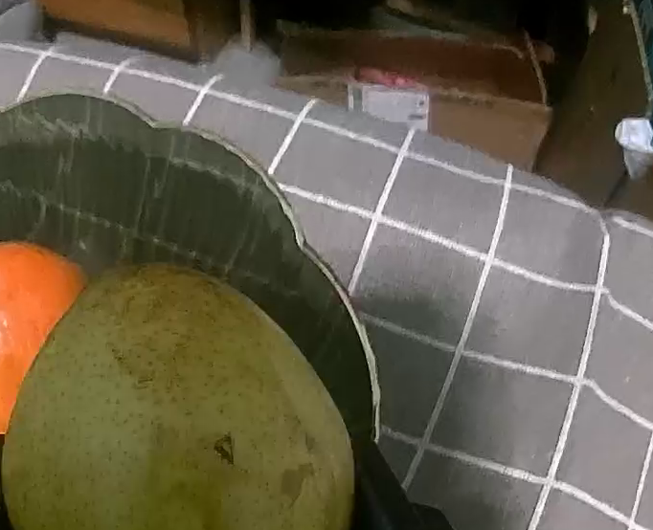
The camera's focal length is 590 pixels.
What distance is the spot at [468, 205] from the camera at (cm)? Tell me briefly.
Maybe 20.4 centimeters.
How far does the camera sit from the spot at [542, 353] (cm)? Tell me briefly.
The depth is 18.0 centimeters.
how far apart the spot at [468, 205] and the spot at [486, 485]
I need it in cm. Tell me briefly.
Around 9.4 centimeters.
Work out whether the spot at [522, 121] or the spot at [486, 485] is the more distant one. Tell me briefly.
Probably the spot at [522, 121].
nearer the camera? the spot at [89, 424] or the spot at [603, 58]
Tell me briefly.
Pretty sure it's the spot at [89, 424].
What's the camera's distance to the spot at [338, 466] (cm)? Tell me briefly.
The spot at [338, 466] sits about 9.7 centimeters away.
